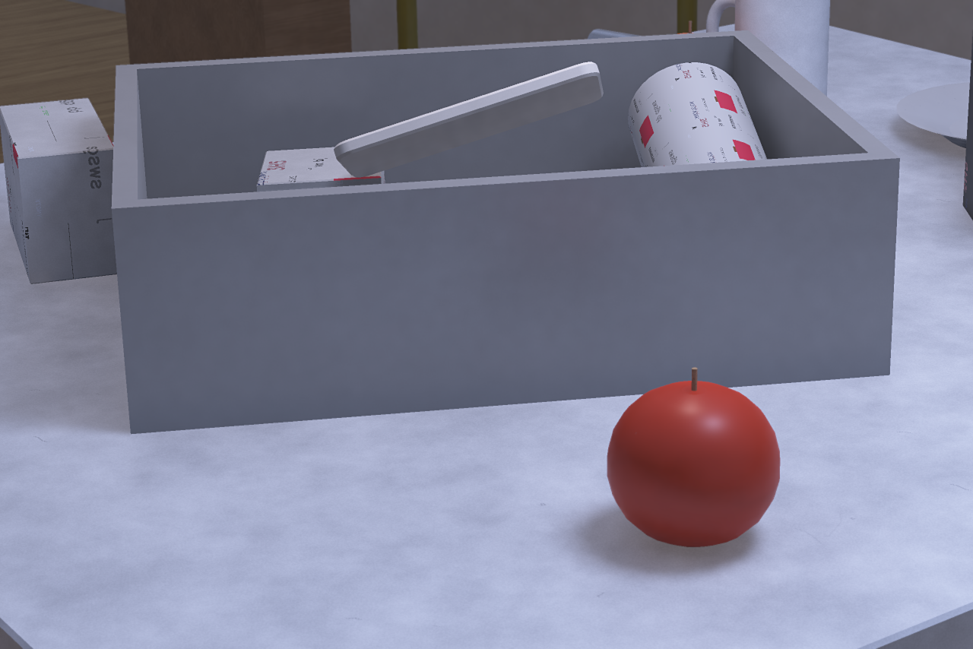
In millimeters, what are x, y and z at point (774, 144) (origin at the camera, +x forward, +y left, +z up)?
(1312, -173, 108)

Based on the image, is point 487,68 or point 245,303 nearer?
point 245,303

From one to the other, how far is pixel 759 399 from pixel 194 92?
1.396ft

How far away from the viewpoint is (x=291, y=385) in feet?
3.668

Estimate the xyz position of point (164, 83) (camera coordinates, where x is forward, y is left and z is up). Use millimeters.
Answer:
(1346, 198, 148)

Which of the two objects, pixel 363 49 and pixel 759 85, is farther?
pixel 363 49

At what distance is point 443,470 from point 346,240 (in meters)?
0.127

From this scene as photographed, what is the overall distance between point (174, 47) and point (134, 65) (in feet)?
9.113

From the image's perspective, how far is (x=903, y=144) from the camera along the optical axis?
5.186 ft

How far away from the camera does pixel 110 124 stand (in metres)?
4.584

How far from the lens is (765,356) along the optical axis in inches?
45.36

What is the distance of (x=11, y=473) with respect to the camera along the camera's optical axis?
1.072 meters

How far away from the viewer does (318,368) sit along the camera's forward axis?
1.117 metres

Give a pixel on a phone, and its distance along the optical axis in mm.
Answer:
(470, 120), 1183 mm

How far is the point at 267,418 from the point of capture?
112.2cm

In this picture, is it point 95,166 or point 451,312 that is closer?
point 451,312

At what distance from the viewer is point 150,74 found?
4.405 feet

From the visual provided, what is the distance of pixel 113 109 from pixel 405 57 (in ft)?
11.265
